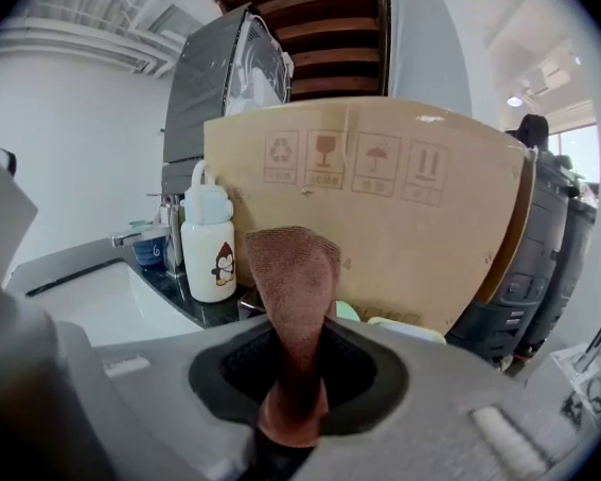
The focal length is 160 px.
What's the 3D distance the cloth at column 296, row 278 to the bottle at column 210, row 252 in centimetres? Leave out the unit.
18.1

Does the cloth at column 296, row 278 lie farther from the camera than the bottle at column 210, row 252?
nope

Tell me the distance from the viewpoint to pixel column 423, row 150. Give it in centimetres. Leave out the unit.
13.9

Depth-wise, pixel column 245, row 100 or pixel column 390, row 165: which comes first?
pixel column 390, row 165

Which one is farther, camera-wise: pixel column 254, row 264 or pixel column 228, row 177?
pixel column 228, row 177

